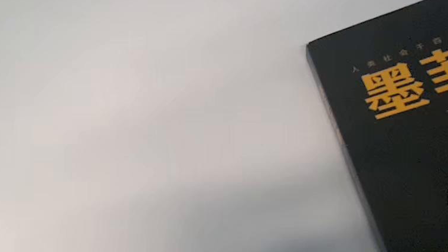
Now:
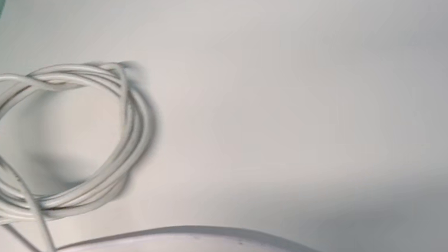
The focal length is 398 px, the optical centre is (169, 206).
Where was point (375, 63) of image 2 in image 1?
[162, 84]
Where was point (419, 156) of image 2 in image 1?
[196, 163]
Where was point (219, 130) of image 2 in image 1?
[35, 163]
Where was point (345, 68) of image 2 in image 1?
[139, 91]
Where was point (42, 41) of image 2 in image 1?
out of view
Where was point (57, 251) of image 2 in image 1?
out of view
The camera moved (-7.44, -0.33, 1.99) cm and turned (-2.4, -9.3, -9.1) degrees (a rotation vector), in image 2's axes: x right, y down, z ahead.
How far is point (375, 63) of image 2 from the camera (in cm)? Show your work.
Same point in image 1: (162, 84)
Lens distortion: small, but non-square pixels can throw off triangulation
Estimated depth ≈ 24.3 cm
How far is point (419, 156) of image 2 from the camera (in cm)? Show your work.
Same point in image 1: (196, 163)
Lens distortion: small
With the camera's turn undone = (196, 163) rotated by (2.4, 9.3, 9.1) degrees = (270, 155)
Disparity in x = 270 − 419 = -149 px
Pixels from centre = 270 − 169 = 101 px
Depth = (focal length × move right − pixels from centre × move ahead) / disparity = (398 × (-7.44) − 101 × 1.99) / (-149) = (-2961.12 − 200.99) / (-149) = -3162.11 / (-149) = 21.2 cm
